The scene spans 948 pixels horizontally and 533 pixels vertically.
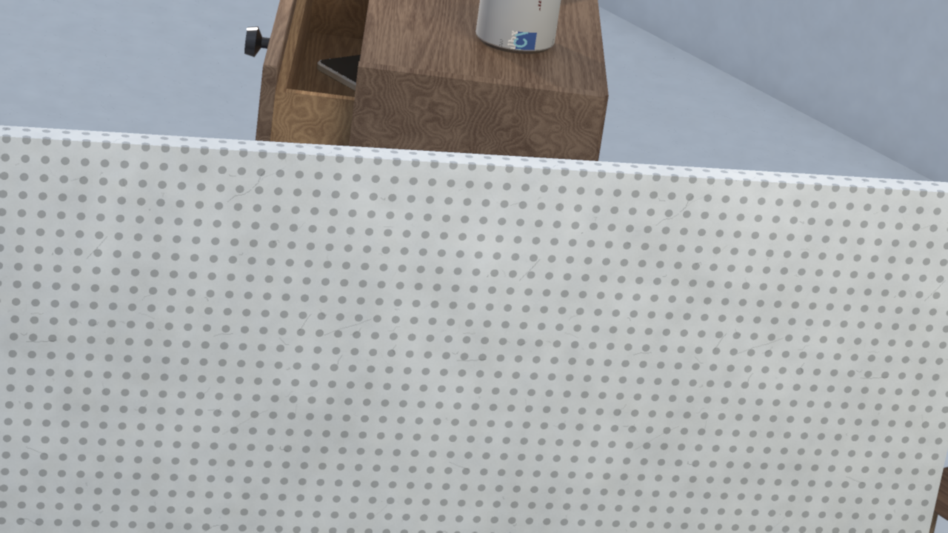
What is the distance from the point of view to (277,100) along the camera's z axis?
210.8 centimetres

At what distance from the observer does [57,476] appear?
6.084 ft

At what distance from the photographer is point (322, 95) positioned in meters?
2.109

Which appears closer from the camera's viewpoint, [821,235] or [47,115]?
[821,235]

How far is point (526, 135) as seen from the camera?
82.52 inches

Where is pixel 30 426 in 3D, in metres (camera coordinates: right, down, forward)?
(-0.310, 0.112, 1.835)

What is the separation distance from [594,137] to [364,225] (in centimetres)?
33.9

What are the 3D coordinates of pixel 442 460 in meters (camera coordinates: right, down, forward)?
(-0.023, 0.141, 1.901)

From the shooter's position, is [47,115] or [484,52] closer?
[484,52]

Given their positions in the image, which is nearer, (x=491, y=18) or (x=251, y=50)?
(x=491, y=18)

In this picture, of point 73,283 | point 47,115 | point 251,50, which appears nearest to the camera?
point 73,283

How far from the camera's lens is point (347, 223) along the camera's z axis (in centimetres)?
181.1

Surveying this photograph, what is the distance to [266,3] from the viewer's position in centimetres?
630.9

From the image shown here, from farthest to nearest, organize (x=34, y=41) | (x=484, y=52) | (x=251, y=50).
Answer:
(x=34, y=41) → (x=251, y=50) → (x=484, y=52)

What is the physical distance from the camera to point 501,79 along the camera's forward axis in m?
2.090

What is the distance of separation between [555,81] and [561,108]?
0.099ft

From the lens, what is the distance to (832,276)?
189.1cm

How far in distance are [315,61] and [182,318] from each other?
67.7cm

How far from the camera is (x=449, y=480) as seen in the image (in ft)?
6.260

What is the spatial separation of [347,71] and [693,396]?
63.7 centimetres

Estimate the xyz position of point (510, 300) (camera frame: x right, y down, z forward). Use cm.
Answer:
(2.6, 2.4, 185.6)

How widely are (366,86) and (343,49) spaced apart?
1.394 feet

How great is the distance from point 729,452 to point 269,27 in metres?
4.316
